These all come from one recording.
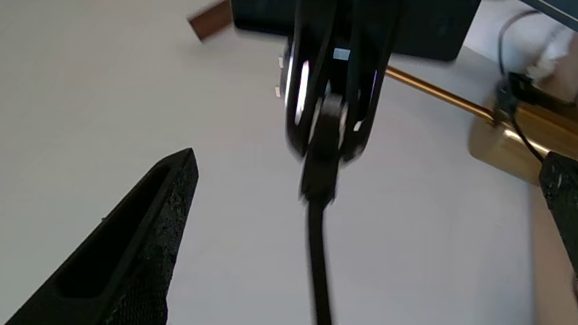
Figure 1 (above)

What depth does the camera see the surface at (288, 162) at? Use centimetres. 53.8 cm
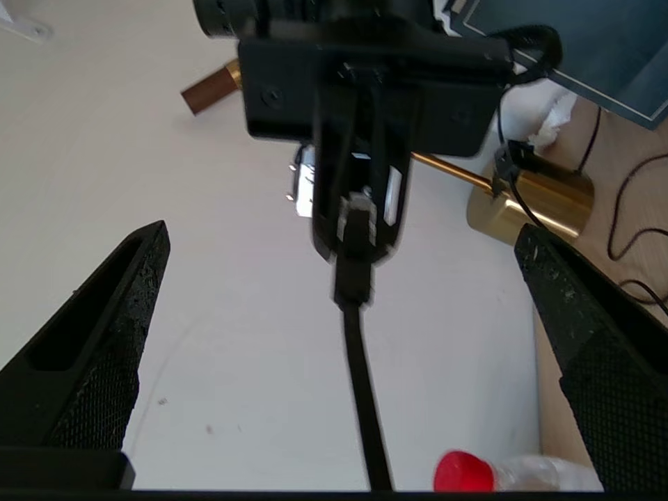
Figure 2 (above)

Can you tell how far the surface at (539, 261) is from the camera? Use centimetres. 10.6 cm
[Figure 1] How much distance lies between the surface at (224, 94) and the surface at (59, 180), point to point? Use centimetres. 20.9 cm
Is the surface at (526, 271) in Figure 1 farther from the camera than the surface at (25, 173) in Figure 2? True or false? True
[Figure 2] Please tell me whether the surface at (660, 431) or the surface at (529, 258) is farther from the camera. The surface at (529, 258)
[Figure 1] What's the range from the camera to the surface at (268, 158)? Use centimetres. 53.4 cm
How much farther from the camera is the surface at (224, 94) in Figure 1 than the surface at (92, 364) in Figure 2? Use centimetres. 50.1 cm
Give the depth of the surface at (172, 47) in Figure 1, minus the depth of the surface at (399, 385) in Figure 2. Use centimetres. 12.5 cm
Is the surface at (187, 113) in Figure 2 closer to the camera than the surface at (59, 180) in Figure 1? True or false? False
